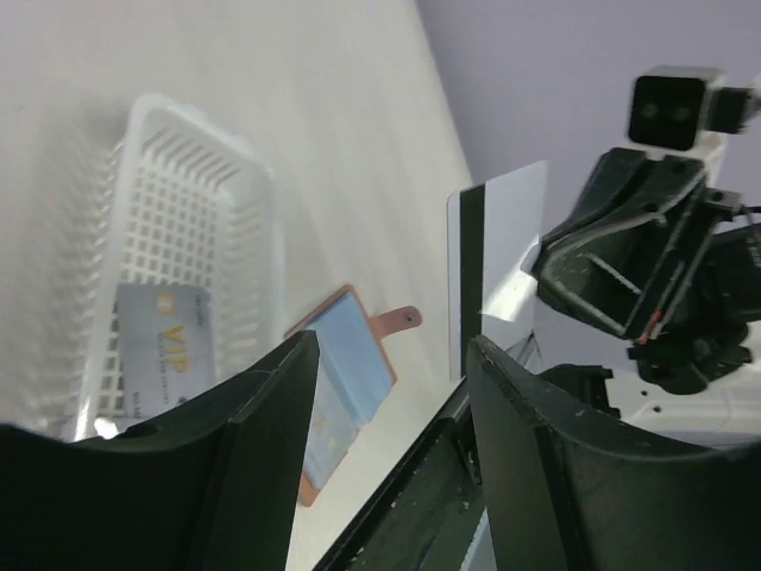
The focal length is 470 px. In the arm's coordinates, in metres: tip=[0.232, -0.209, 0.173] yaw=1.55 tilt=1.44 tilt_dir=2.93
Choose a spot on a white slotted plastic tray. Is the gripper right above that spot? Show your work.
White slotted plastic tray: at (188, 213)
Where the gripper would land: (135, 406)
Gap right in the picture ≈ 0.004 m
Gap up in the picture ≈ 0.121 m
Picture right, in the arm's axes = (cos(yaw), sin(yaw)) = (cos(1.55), sin(1.55)) = (0.021, 1.000)
Picture up, in the arm's axes = (-sin(yaw), cos(yaw)) = (-1.000, 0.021)
Move = gap right × picture right + gap up × picture up = 0.004 × (0.021, 1.000) + 0.121 × (-1.000, 0.021) = (-0.121, 0.007) m
Goal = tip + move = (0.232, -0.209) + (-0.121, 0.007) = (0.111, -0.202) m
Length of the move = √((-0.121)² + 0.007²) = 0.121 m
Lined up (within 0.02 m)? 0.121 ≥ 0.02, so no
